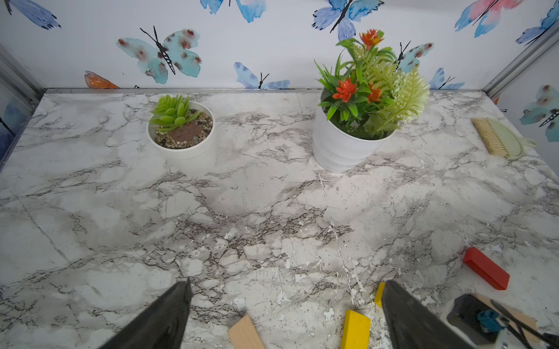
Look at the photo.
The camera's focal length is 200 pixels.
Prompt: Find the depth of the larger flower pot at (195, 159).
Response: 299 mm

Prompt: Would the gripper have to move left or right to meet the larger flower pot at (195, 159)?
Response: left

